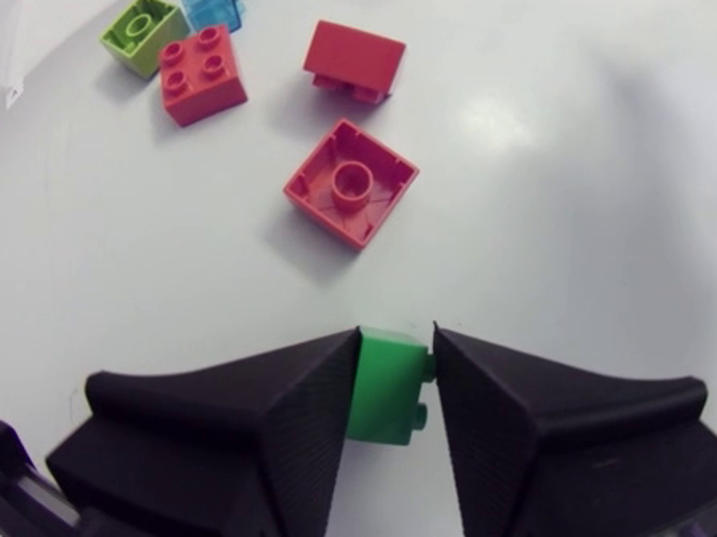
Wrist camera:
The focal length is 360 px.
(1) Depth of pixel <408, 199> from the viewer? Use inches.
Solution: About 5.3 in.
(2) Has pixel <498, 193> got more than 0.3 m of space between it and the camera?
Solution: no
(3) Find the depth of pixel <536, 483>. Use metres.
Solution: About 0.038 m from the camera.
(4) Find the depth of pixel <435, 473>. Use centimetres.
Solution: About 12.7 cm.
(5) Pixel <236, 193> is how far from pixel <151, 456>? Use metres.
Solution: About 0.109 m.
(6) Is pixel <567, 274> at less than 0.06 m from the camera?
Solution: no
